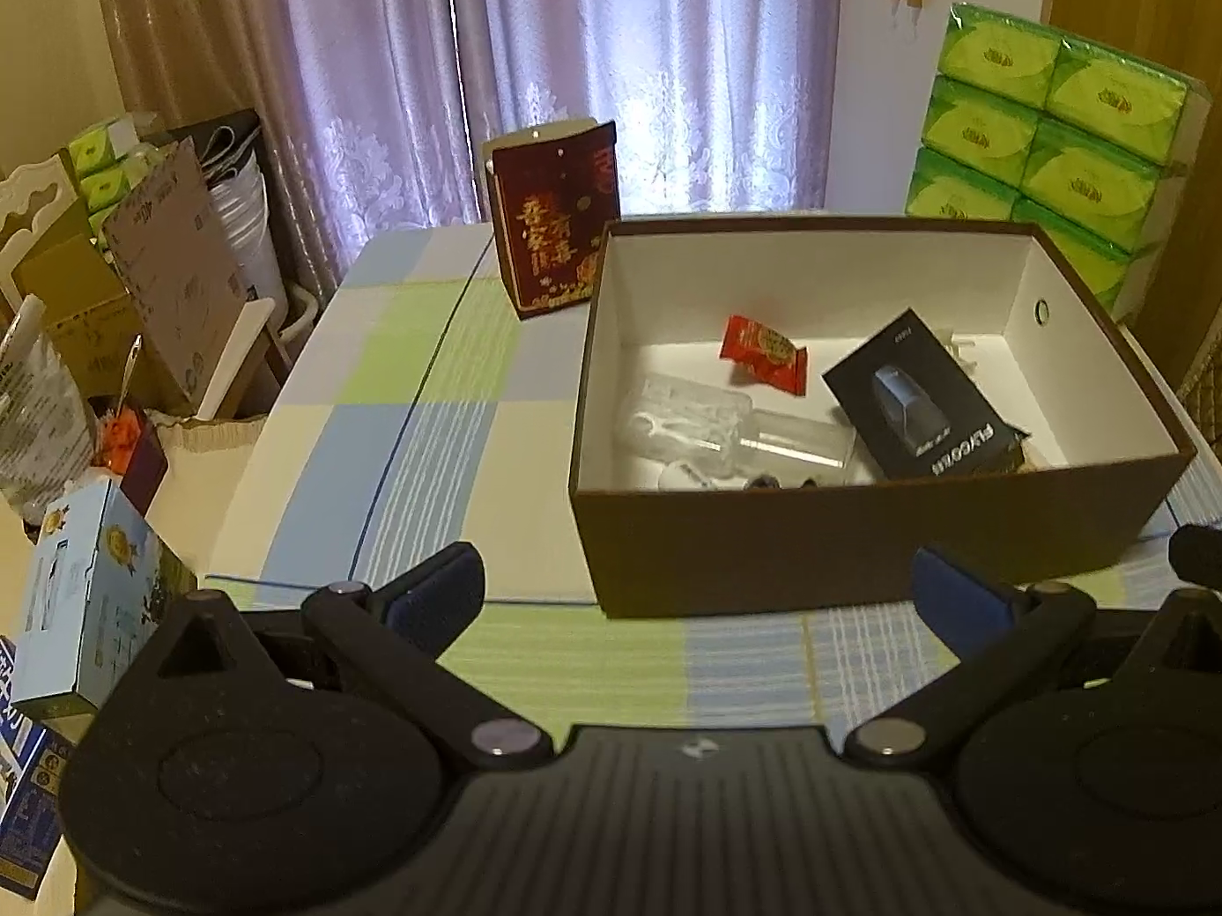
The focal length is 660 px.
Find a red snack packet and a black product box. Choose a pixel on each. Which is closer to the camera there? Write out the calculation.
Red snack packet: at (750, 344), depth ~ 48.4 cm
Black product box: at (912, 403), depth ~ 40.0 cm
Compare the depths: 40.0 < 48.4
Closer to the camera: black product box
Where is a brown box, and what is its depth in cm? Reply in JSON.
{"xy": [824, 280], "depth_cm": 49.7}
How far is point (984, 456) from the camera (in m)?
0.36
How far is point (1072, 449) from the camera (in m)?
0.43
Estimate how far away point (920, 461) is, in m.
0.38
